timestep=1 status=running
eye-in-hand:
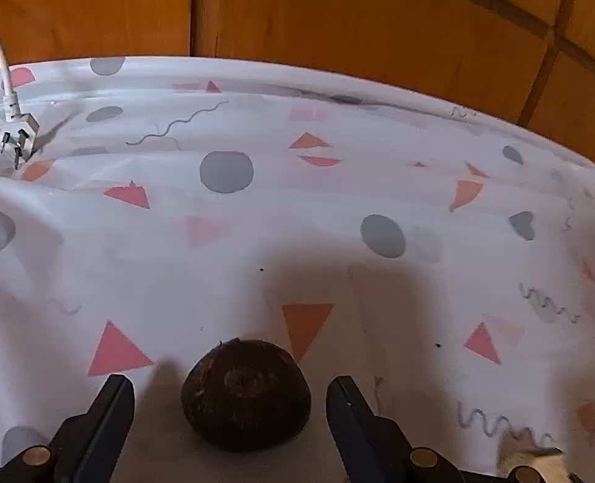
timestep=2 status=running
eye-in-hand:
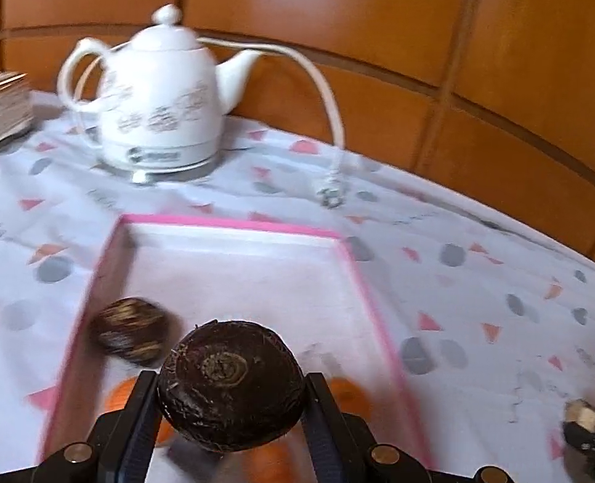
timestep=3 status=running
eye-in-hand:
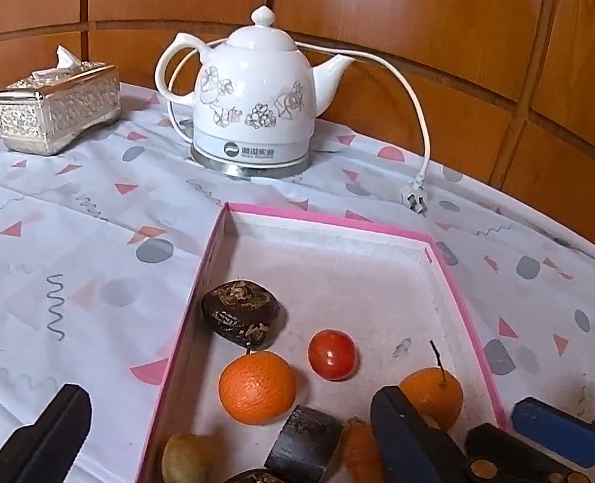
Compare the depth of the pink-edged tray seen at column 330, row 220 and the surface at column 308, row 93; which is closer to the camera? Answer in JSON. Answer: {"estimate": "pink-edged tray seen at column 330, row 220"}
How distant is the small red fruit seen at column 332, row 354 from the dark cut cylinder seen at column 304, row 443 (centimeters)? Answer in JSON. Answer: {"estimate_cm": 6.4}
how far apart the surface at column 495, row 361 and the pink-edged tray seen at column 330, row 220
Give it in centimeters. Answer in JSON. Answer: {"estimate_cm": 17.9}
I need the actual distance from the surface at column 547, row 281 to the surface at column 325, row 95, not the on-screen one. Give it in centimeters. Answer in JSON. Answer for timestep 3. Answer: {"estimate_cm": 34.4}
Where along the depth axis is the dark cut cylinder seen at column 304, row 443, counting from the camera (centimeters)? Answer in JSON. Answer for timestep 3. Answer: {"estimate_cm": 15.0}
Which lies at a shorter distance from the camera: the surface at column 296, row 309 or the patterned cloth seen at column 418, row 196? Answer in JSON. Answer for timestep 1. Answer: {"estimate": "surface at column 296, row 309"}
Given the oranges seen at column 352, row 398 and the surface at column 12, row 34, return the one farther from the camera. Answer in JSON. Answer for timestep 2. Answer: {"estimate": "surface at column 12, row 34"}
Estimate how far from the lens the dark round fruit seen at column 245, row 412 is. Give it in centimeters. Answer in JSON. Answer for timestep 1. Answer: {"estimate_cm": 11.3}
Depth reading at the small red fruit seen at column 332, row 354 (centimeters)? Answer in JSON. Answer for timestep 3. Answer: {"estimate_cm": 20.7}
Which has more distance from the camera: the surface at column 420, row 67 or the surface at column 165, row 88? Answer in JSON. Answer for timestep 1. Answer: {"estimate": "surface at column 420, row 67"}
